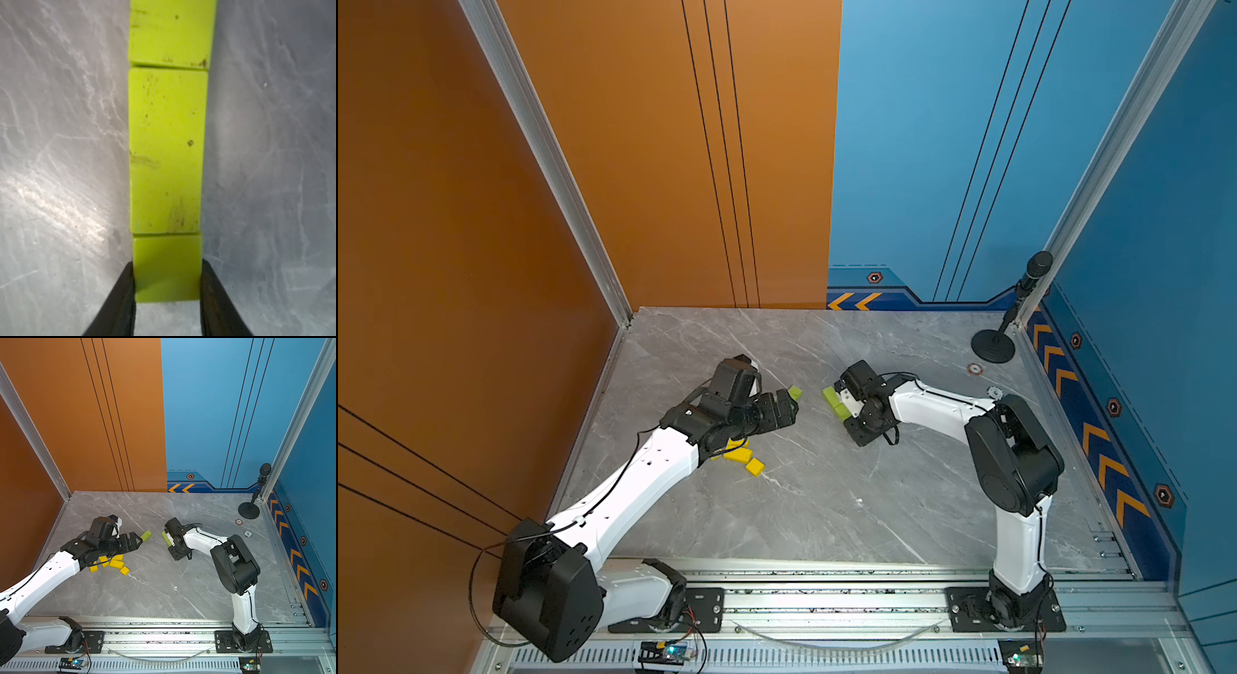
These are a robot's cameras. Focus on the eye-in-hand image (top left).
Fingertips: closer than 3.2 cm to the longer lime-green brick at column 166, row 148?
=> No.
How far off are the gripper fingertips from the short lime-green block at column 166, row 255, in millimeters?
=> It measures 20 mm.
